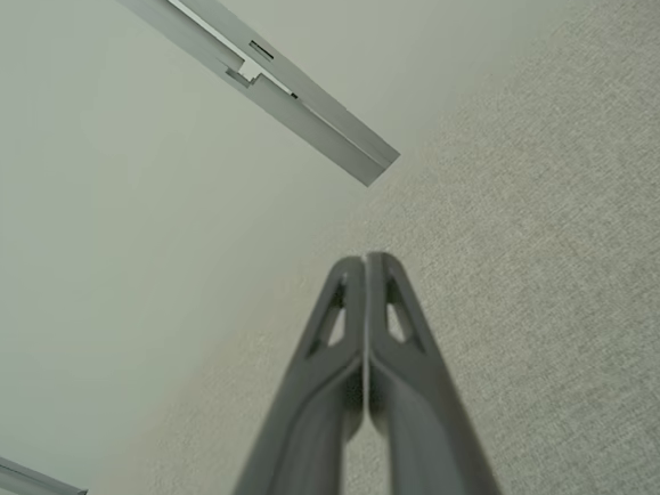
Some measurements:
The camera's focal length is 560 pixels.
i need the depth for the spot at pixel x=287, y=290 496mm
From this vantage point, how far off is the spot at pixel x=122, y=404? 1141mm
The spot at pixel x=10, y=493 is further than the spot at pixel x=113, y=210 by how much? 371mm
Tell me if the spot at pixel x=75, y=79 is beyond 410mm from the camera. yes
